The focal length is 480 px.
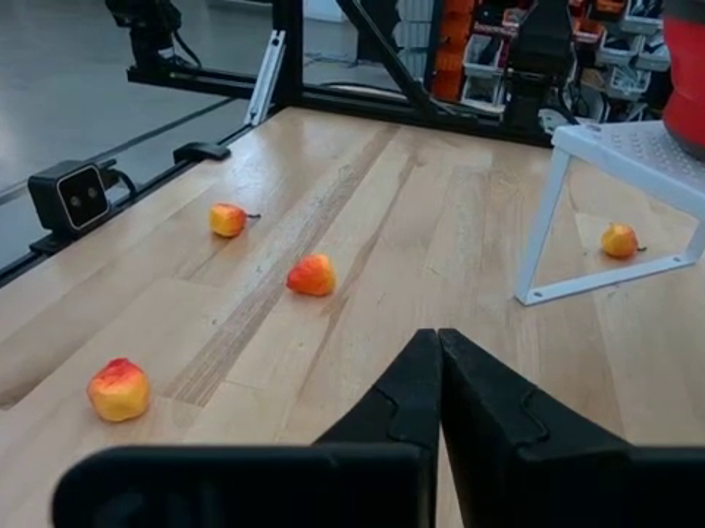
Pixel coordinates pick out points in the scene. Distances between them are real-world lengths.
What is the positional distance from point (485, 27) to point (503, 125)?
201.2 cm

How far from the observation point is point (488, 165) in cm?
60.8

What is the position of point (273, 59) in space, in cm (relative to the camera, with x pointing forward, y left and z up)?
(69.8, 11.2, 29.7)

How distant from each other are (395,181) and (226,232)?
214 mm

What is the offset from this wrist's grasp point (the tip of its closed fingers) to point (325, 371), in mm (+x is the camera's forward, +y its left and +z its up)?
(185, 35, -47)

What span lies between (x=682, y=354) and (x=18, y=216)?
236.1 cm

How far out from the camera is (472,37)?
240.0 cm

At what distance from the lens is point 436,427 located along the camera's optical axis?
6.2cm

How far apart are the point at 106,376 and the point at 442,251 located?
0.906ft

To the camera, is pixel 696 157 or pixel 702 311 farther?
pixel 702 311

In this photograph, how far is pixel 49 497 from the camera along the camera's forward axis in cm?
22.2

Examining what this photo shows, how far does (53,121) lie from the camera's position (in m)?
2.97

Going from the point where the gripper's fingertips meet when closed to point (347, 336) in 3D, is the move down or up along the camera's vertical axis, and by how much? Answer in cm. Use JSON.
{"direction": "down", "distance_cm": 2.9}

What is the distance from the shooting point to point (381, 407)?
6.7cm

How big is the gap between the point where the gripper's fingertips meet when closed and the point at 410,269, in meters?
0.29

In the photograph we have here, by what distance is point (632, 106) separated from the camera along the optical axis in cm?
210.8

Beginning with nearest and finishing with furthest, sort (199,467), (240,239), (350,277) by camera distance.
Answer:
(199,467) < (350,277) < (240,239)

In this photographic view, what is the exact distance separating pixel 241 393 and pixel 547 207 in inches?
8.97

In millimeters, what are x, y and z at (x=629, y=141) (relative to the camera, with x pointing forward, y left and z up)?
(273, -167, 74)

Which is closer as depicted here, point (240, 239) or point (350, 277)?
point (350, 277)

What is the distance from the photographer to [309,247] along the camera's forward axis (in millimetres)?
414

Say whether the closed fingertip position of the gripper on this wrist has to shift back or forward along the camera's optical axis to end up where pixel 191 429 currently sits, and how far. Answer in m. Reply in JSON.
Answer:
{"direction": "forward", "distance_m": 0.148}

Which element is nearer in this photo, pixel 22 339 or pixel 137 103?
pixel 22 339

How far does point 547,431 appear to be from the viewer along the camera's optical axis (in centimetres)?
5.8

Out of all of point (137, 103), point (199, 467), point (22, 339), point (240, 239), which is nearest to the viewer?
point (199, 467)

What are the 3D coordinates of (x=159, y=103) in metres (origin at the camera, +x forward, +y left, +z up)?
(3.426, 1.344, 1.126)

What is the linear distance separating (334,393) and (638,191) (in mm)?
491
